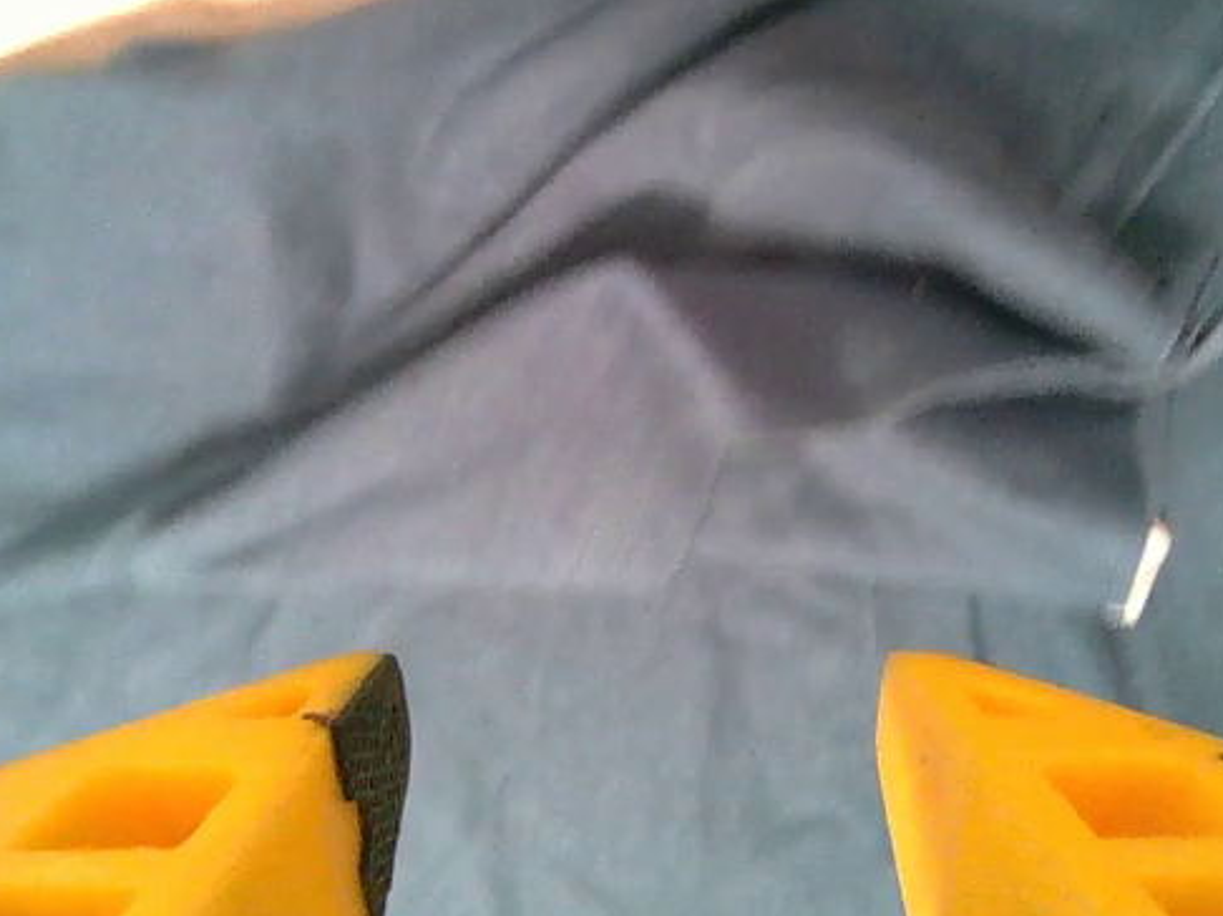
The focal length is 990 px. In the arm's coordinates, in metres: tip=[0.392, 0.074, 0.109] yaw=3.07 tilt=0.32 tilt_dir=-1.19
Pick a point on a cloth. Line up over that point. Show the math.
Cloth: at (647, 323)
Spot straight below the gripper: (708, 427)
Gap right in the picture ≈ -0.011 m
Gap up in the picture ≈ 0.021 m
Picture right, in the arm's axes = (cos(yaw), sin(yaw)) = (cos(3.07), sin(3.07)) = (-0.997, 0.072)
Picture up, in the arm's axes = (-sin(yaw), cos(yaw)) = (-0.072, -0.997)
Move = gap right × picture right + gap up × picture up = -0.011 × (-0.997, 0.072) + 0.021 × (-0.072, -0.997) = (0.009, -0.022) m
Goal = tip + move = (0.392, 0.074) + (0.009, -0.022) = (0.401, 0.052) m
Distance to move = √(0.009² + (-0.022)²) = 0.024 m
Lined up already (within 0.02 m)? 0.024 ≥ 0.02, so no
